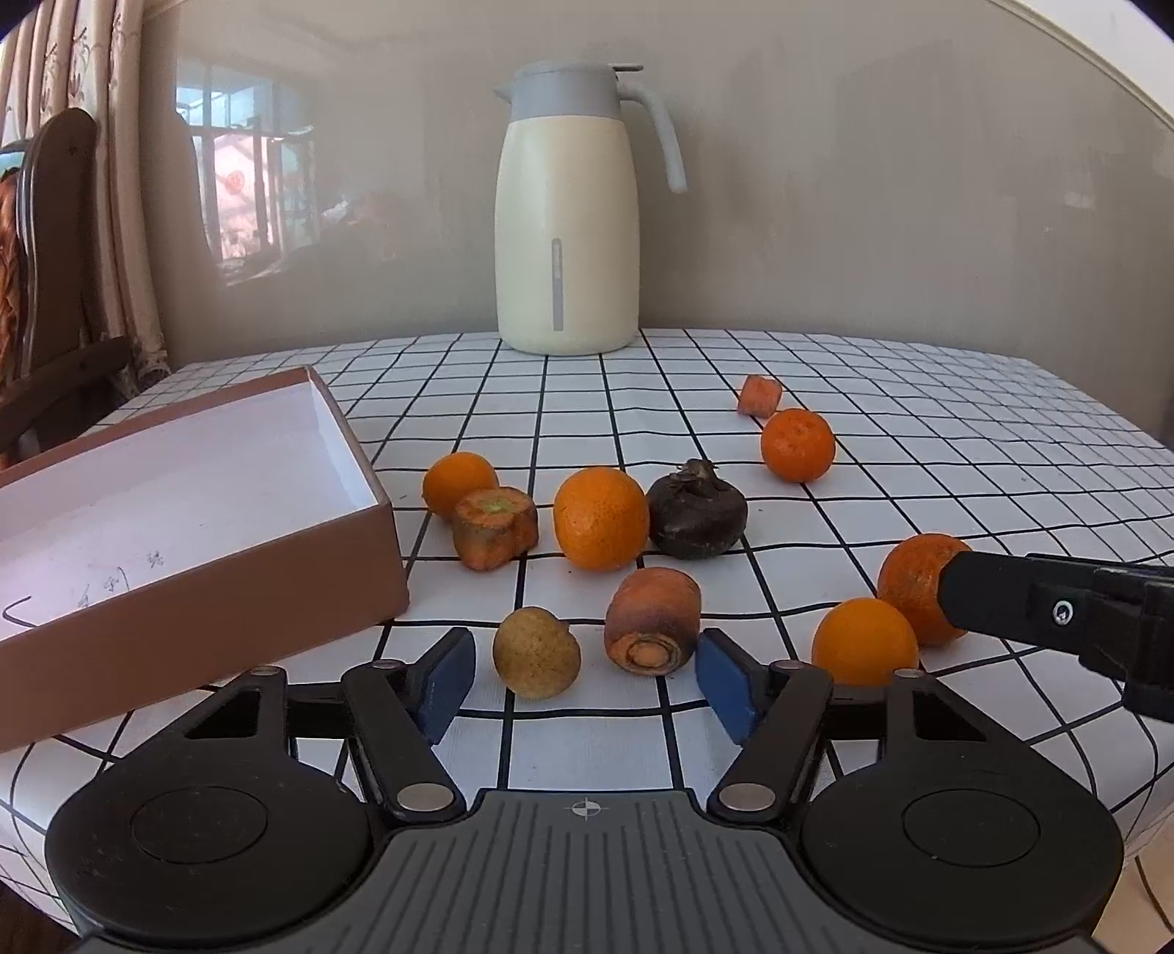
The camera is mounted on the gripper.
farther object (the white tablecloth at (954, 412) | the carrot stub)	white tablecloth
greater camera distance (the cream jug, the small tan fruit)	cream jug
